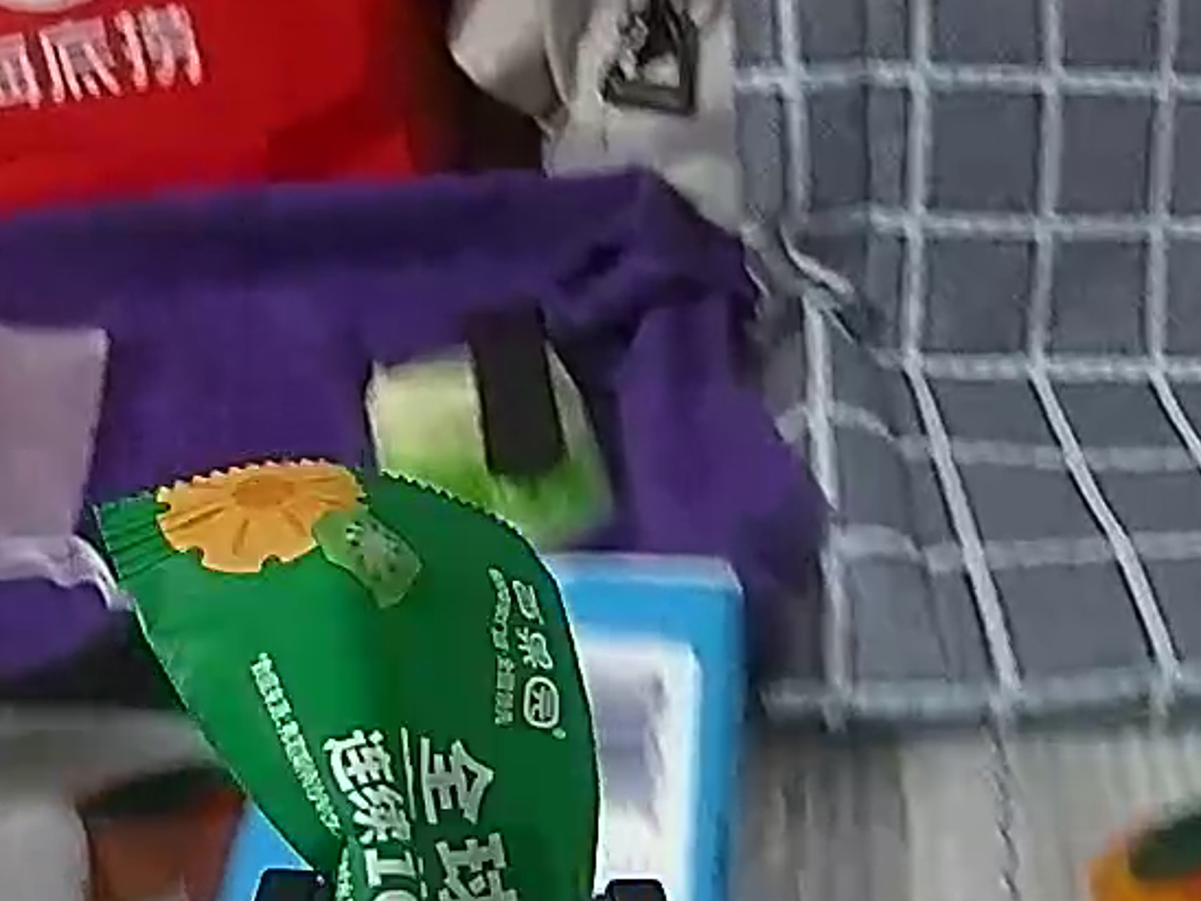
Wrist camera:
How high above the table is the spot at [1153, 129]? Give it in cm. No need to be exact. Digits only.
8
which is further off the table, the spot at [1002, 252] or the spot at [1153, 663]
spot at [1002, 252]
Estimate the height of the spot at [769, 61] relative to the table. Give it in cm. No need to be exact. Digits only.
10
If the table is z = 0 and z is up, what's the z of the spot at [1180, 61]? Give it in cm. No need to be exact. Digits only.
10
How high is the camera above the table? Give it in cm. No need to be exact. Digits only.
25
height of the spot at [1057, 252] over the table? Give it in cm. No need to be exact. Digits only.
4
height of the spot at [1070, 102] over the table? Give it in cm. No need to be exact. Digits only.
9
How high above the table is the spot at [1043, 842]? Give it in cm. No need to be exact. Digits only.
0
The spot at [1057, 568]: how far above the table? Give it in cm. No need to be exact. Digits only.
2
